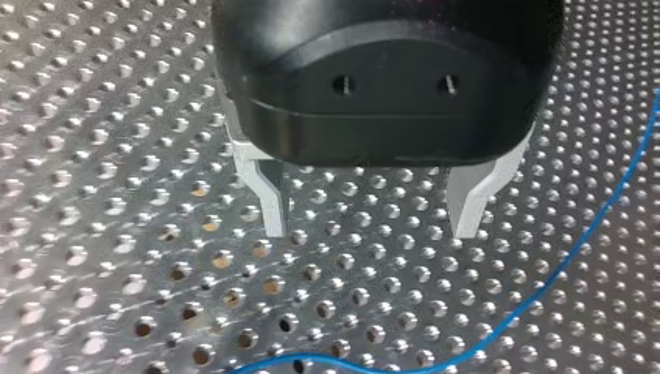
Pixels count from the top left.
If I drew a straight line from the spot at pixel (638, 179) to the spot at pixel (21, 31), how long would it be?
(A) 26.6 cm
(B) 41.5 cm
(B)
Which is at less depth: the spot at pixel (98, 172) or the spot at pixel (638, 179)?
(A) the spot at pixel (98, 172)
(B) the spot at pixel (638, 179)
(A)
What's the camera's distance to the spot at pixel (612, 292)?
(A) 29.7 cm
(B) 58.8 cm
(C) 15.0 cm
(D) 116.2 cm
(A)
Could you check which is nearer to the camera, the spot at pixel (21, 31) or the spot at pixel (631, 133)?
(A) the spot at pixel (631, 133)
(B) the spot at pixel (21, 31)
(B)
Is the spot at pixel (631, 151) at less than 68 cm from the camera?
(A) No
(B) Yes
(B)
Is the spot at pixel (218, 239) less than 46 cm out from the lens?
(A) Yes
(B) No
(A)
